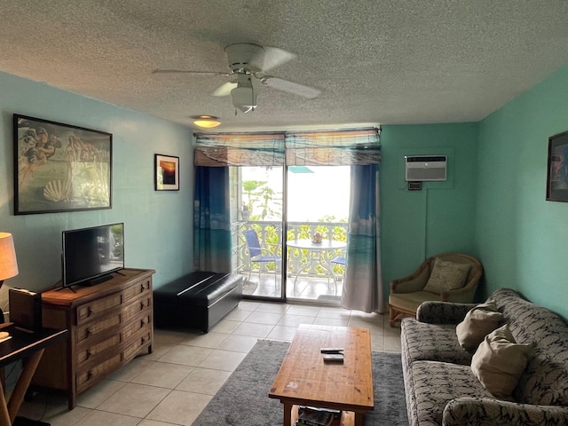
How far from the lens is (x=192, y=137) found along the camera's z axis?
17.6 feet

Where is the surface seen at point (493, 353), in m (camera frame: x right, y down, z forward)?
(1.22, 0.82, 2.22)

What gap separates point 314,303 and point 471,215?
231cm

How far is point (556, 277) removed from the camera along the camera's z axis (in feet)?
8.31

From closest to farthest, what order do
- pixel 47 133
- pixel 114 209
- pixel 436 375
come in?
pixel 436 375
pixel 47 133
pixel 114 209

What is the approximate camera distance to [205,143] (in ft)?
17.7

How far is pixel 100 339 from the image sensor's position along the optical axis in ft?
9.71

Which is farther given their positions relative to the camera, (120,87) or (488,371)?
(120,87)

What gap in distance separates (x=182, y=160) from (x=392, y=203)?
2834mm

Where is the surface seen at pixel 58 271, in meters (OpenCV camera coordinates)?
(-1.90, 0.49, 3.21)

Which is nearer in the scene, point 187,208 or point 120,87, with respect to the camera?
point 120,87

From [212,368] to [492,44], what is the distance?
3.17m

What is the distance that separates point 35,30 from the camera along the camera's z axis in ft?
6.51

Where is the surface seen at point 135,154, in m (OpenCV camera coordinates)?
(-1.61, -0.63, 4.14)

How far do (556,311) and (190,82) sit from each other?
119 inches

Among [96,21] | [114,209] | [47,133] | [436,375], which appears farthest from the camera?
[114,209]

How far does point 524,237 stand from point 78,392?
3.65m

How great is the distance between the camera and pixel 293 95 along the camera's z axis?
332cm

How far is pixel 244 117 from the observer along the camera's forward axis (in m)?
4.40

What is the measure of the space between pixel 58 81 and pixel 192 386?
261 centimetres

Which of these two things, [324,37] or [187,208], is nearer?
[324,37]

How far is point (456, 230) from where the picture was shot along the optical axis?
4.68 meters

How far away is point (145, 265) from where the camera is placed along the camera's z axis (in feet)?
14.3
